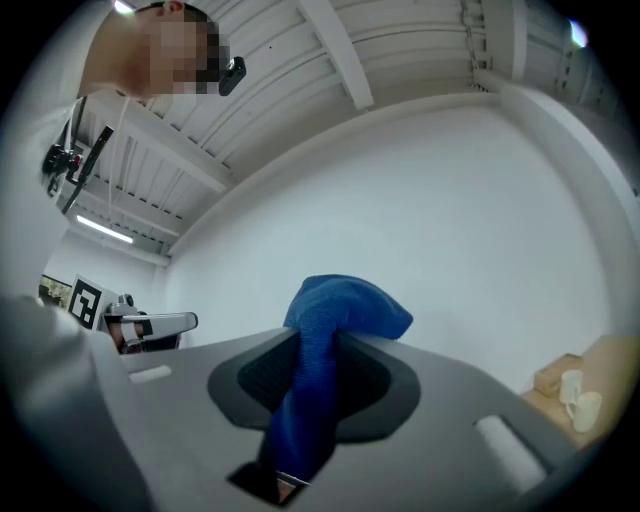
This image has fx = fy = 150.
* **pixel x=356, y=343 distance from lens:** 8 centimeters
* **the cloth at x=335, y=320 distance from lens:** 10 centimeters
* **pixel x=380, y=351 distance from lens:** 6 centimeters
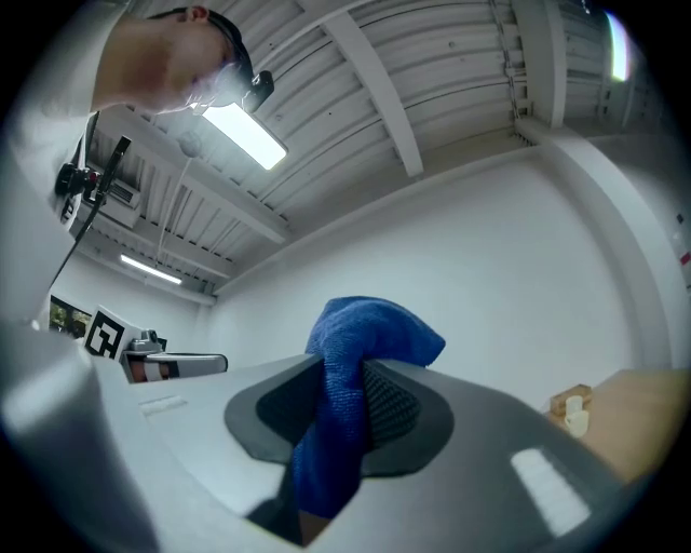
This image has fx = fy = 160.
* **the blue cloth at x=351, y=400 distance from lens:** 9 centimeters
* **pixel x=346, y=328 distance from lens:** 10 centimeters
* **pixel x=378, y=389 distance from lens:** 8 centimeters
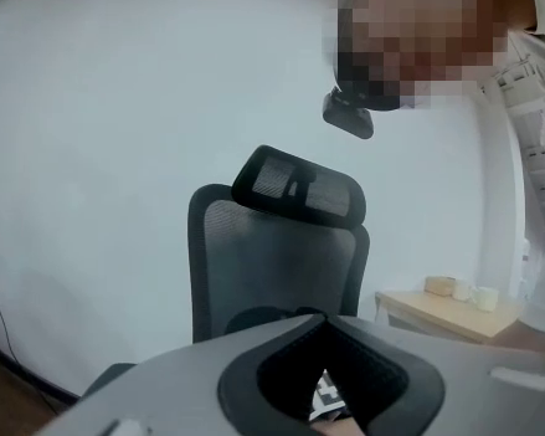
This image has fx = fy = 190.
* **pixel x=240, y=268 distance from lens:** 41 centimeters
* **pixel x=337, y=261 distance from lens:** 51 centimeters
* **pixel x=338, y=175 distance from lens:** 48 centimeters
